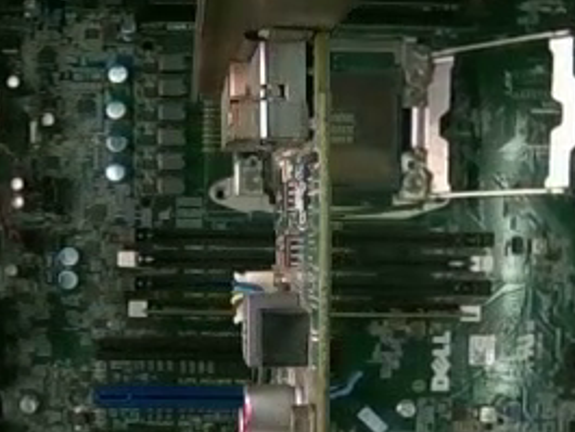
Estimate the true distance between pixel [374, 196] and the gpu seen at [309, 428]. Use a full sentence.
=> The 3D distance between pixel [374, 196] and the gpu seen at [309, 428] comes to 25.1 cm.
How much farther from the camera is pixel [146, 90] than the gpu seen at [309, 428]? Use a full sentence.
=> How much farther pixel [146, 90] is than the gpu seen at [309, 428] from the camera: 23.8 cm.
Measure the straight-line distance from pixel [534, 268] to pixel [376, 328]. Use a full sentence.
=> Pixel [376, 328] lies at a distance from pixel [534, 268] of about 7.4 cm.
